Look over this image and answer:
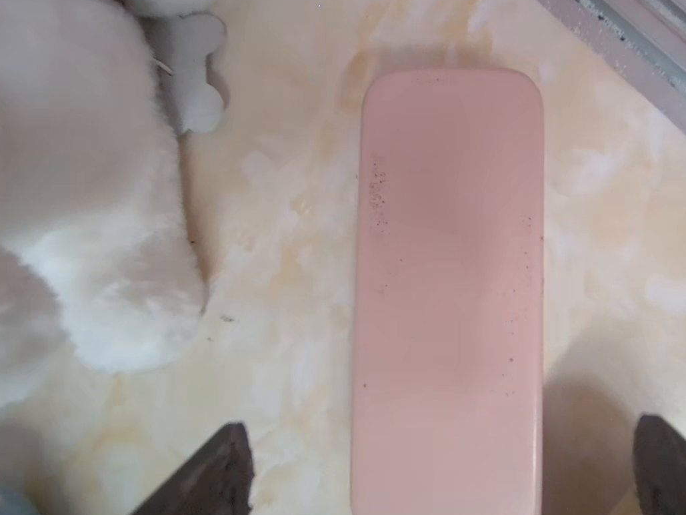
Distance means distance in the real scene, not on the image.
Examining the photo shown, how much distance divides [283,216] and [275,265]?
2.1 centimetres

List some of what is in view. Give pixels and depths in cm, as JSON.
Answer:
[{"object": "pink case", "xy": [449, 293], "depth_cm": 16.4}]

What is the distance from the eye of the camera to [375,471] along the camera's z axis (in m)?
0.174

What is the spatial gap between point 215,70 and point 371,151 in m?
0.096

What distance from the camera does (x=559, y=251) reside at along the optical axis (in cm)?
17.8

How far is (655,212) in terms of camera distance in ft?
0.545

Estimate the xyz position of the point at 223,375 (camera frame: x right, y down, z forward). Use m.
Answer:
(-0.050, 0.047, 0.221)

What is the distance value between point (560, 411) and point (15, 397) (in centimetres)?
17.7

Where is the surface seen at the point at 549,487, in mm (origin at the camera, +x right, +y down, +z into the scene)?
(86, 88, 181)

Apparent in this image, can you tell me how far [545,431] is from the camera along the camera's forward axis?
18.1cm

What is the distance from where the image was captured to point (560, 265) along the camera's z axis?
17.8 cm

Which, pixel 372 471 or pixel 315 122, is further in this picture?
pixel 315 122

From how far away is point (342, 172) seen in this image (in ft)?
0.667

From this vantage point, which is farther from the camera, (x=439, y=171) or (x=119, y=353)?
(x=119, y=353)

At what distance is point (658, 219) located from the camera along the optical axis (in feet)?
0.544

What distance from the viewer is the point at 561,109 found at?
176 mm
